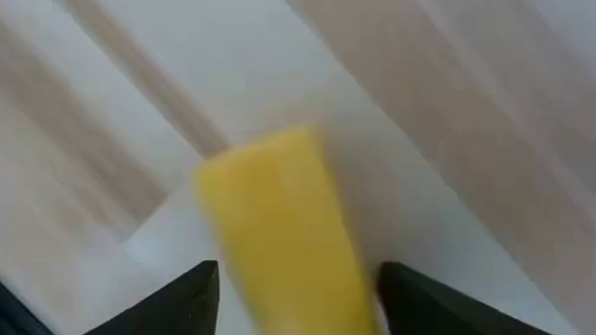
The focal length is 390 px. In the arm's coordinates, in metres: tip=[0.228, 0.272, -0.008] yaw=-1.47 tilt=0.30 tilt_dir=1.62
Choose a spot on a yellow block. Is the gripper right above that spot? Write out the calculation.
Yellow block: at (268, 193)
Going straight down, the gripper lands at: (307, 279)
Error right in the picture ≈ -0.007 m
Error up in the picture ≈ 0.028 m
Picture right, in the arm's axes = (cos(yaw), sin(yaw)) = (cos(-1.47), sin(-1.47)) = (0.101, -0.995)
Picture up, in the arm's axes = (-sin(yaw), cos(yaw)) = (0.995, 0.101)
Move = error right · picture right + error up · picture up = -0.007 · (0.101, -0.995) + 0.028 · (0.995, 0.101) = (0.027, 0.010) m
Target = tip + move = (0.228, 0.272) + (0.027, 0.010) = (0.255, 0.282) m
Distance to move = √(0.027² + 0.010²) = 0.029 m
Lined up (within 0.02 m)? 0.029 ≥ 0.02, so no
